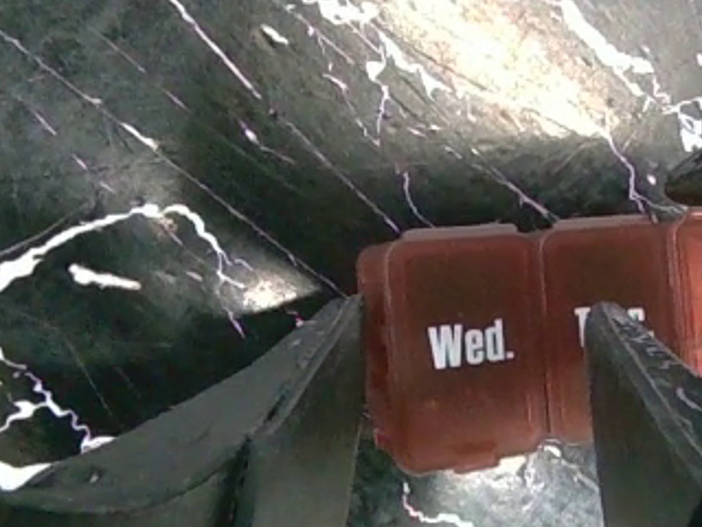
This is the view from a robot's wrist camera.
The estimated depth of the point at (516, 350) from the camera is 14.4 centimetres.
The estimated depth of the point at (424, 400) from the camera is 14.0 centimetres.
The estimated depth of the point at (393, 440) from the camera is 14.2 centimetres.
